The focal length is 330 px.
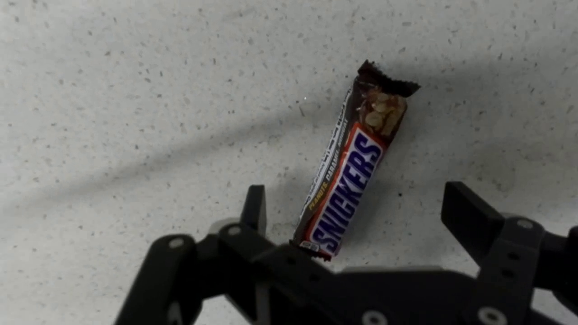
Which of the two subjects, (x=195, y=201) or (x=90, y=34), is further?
(x=195, y=201)

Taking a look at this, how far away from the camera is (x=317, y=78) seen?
188 mm

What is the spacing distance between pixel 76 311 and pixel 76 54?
0.586 ft

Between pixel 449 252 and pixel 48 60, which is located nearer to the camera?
pixel 48 60

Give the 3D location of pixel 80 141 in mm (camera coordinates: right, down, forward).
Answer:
(-124, -10, 193)

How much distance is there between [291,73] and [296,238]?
0.100 meters

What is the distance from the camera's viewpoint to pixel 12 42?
173 millimetres

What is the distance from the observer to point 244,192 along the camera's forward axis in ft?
0.687

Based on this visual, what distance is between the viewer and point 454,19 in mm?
180

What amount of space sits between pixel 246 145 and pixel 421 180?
11.4 cm

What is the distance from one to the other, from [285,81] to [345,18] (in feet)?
0.151

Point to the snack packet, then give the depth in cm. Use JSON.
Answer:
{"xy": [352, 167], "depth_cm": 18.2}

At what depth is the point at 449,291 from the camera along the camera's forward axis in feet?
0.279

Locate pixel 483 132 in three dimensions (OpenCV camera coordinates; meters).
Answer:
(0.118, -0.016, 0.203)

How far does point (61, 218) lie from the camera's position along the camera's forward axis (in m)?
0.209

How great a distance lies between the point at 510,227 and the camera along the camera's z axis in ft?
0.360

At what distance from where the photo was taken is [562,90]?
197 millimetres

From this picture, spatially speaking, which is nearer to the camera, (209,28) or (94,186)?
(209,28)
